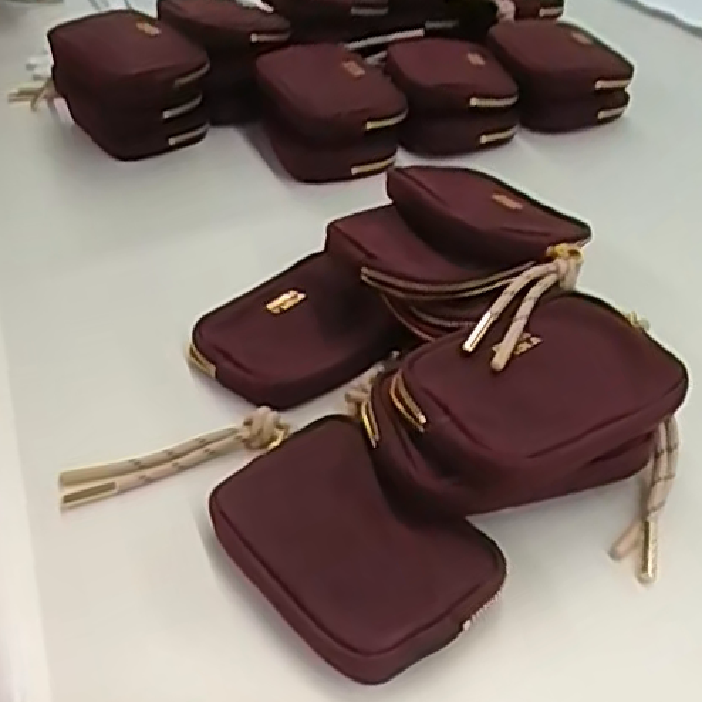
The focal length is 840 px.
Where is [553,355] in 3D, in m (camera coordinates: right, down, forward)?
(0.091, 0.002, 0.380)

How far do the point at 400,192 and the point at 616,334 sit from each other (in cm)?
15.1

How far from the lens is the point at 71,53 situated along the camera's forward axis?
0.664 m

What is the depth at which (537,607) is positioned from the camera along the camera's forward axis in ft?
1.073

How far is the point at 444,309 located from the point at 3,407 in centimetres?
23.4

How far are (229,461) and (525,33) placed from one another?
1.549 ft

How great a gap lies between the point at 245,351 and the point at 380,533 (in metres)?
0.151

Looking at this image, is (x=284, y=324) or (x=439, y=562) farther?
(x=284, y=324)

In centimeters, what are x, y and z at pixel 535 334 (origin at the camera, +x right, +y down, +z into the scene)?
(8.5, -0.7, 38.8)

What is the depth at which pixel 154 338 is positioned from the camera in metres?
0.568

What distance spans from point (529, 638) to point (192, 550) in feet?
0.466

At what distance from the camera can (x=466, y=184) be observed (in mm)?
492

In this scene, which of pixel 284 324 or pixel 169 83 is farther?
pixel 169 83

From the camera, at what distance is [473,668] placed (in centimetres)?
30.5

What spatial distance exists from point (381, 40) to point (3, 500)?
1.533 feet

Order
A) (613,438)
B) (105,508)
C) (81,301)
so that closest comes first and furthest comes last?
(613,438) < (105,508) < (81,301)

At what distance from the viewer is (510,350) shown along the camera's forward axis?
0.377m

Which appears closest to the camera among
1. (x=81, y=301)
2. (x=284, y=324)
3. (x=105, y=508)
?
(x=105, y=508)

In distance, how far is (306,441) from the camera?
14.82 inches

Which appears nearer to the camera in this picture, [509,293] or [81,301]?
[509,293]

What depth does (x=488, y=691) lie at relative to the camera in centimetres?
29.7

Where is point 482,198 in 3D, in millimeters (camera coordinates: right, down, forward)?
(75, -87, 483)

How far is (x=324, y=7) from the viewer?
675 mm
